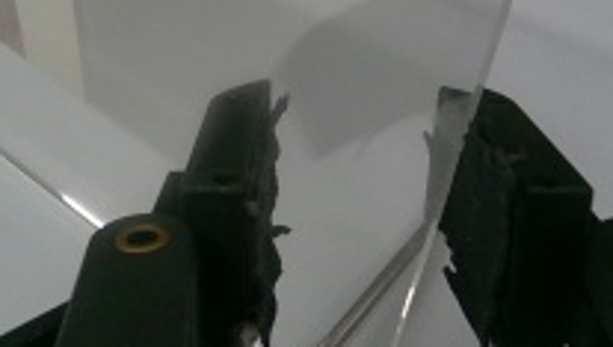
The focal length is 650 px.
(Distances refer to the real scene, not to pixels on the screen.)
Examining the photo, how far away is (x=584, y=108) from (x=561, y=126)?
1.2 cm

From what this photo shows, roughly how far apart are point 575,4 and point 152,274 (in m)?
0.23

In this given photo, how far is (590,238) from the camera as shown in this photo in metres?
0.07

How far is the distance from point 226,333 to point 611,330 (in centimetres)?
4.3

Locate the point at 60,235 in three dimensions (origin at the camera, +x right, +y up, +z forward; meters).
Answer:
(-0.074, -0.018, 0.195)

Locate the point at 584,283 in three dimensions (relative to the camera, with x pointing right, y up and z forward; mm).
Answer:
(31, -12, 75)

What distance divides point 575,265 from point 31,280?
157mm

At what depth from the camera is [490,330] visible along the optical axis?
0.280ft

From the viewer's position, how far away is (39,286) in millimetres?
186

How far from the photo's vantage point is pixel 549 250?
78 mm

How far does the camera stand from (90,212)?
7.83 inches

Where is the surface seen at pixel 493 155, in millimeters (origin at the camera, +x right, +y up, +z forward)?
(24, 2, 85)

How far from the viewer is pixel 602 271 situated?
0.07 m

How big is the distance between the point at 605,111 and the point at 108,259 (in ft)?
0.64

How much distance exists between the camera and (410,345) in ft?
0.57

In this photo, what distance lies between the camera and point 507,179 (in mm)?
80

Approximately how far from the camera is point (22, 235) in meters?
0.20
